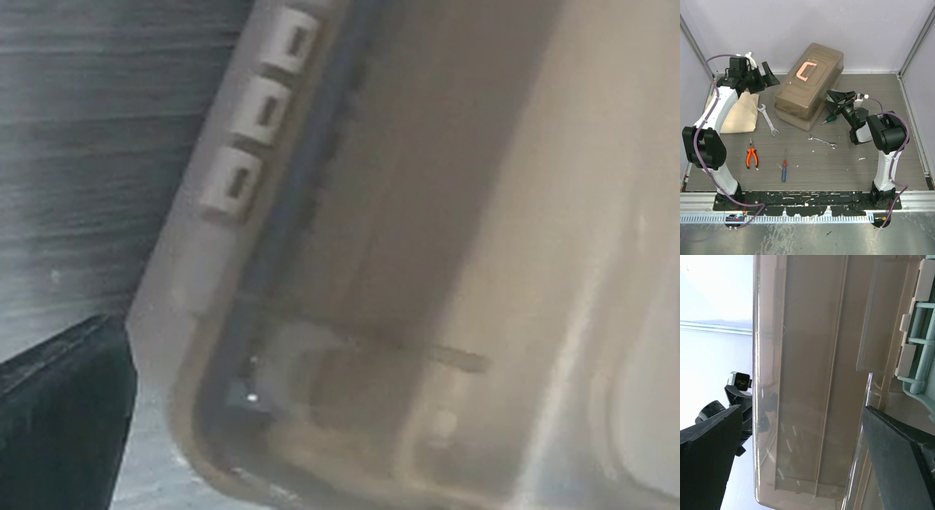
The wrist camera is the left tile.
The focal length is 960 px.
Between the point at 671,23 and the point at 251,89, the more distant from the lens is the point at 251,89.
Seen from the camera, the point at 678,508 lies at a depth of 18.6 centimetres.
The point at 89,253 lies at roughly 34.0 centimetres from the camera.
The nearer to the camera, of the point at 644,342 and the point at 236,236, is the point at 644,342.
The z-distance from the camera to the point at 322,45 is 25.0 centimetres.
